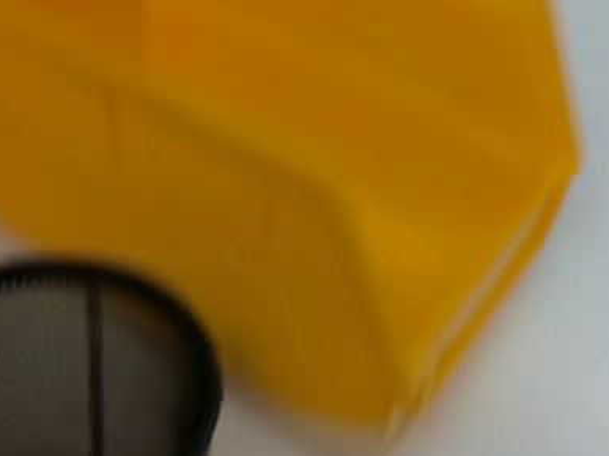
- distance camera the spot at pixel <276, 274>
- About 30.4cm.
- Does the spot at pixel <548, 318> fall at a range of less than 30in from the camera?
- yes
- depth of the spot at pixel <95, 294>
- About 25.4cm.
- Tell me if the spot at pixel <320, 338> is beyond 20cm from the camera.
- yes
